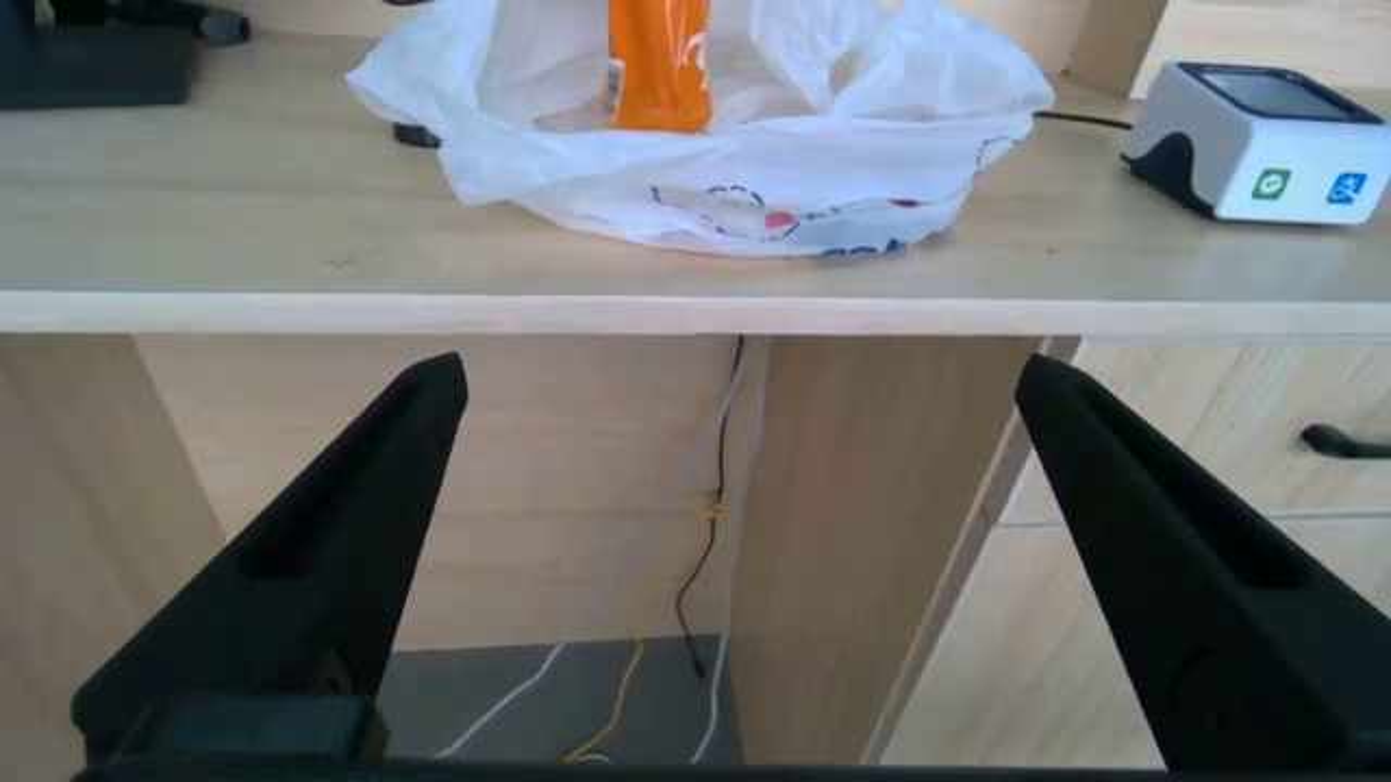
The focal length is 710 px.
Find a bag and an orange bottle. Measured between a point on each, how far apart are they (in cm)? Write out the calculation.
Bag: pixel (876, 94), depth ≈ 40.1 cm
Orange bottle: pixel (659, 79), depth ≈ 40.1 cm
Difference across the image ≈ 12.4 cm
Depth difference = 40.1 - 40.1 = 0.0 cm
Distance = √(difference across the image² + depth difference²) = √(12.4² + 0.0²) = 12.4 cm
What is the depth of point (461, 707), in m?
1.125
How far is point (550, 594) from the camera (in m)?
1.140
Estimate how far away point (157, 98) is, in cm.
45.4
